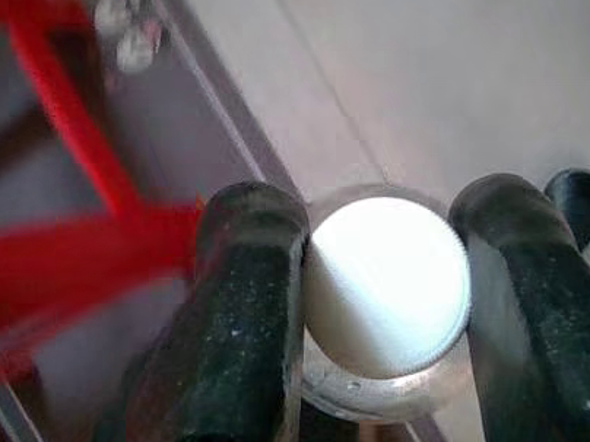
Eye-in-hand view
### which one closer to camera, the point at column 152, row 80 or the point at column 435, row 307?
It's the point at column 435, row 307.

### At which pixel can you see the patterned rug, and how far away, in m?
I'd need a view that shows the patterned rug, and this one doesn't.

### Estimate the distance between the camera and the white-capped bottle seen at column 386, row 289.
I'd estimate 0.09 metres.

